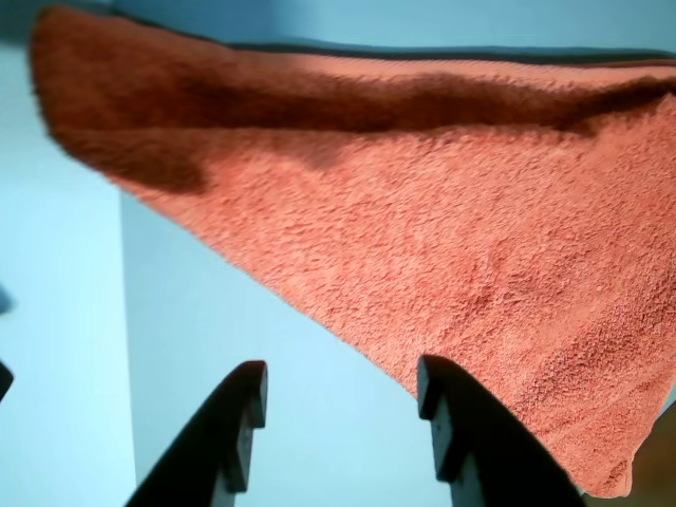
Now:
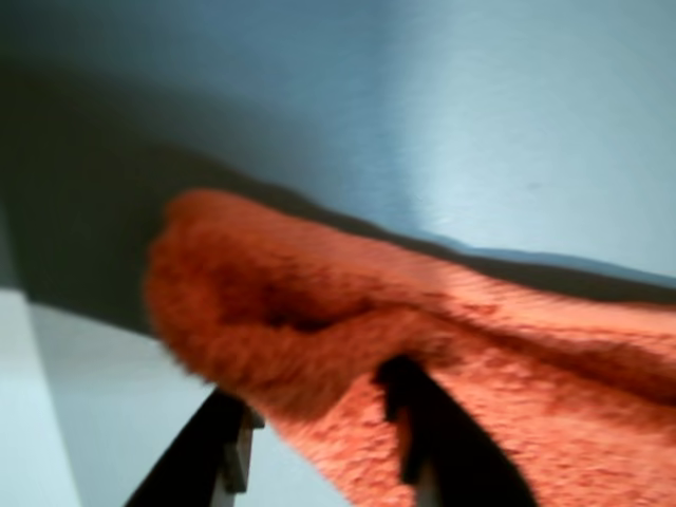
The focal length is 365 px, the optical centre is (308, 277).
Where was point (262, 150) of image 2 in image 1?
out of view
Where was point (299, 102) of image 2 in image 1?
out of view
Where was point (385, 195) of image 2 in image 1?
out of view
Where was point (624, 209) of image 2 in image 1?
out of view
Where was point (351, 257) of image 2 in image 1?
out of view
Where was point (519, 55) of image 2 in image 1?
out of view
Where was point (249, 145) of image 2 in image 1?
out of view
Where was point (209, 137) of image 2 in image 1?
out of view
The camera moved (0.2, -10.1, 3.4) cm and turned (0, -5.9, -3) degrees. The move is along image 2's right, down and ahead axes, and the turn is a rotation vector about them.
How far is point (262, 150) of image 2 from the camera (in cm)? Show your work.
In image 1: out of view, so can't triangulate
Estimated depth: about 5.8 cm
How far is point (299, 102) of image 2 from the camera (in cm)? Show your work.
In image 1: out of view, so can't triangulate
Estimated depth: about 5.5 cm
